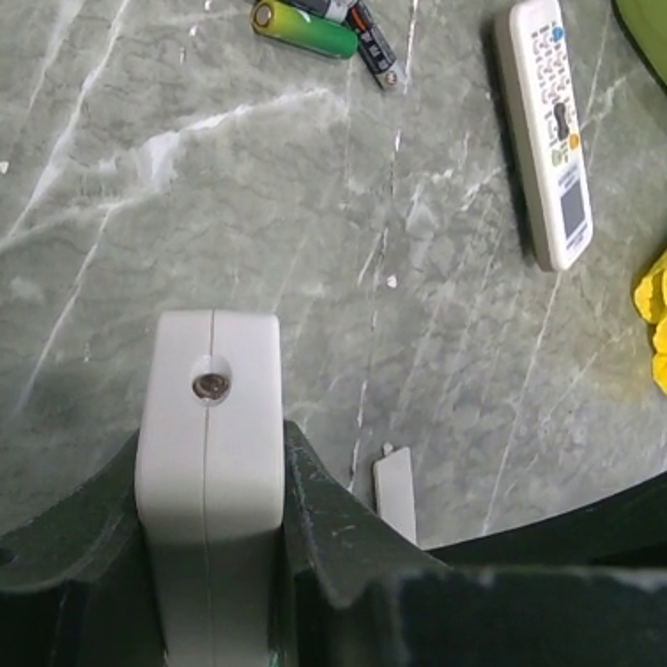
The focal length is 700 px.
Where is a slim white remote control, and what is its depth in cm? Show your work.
Pixel: (529, 36)
Endpoints: (524, 1), (568, 266)
Span in pixels = √((568 - 524)² + (266 - 1)²) = 269 px
True span ≈ 12.9 cm
Distance = focal length · true span / span in pixels = 700 · 12.9 / 269 = 33.6 cm
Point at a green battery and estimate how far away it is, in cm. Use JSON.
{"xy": [278, 20], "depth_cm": 21.4}
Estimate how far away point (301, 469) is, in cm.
11.0
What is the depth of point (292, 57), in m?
0.23
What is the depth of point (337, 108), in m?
0.25
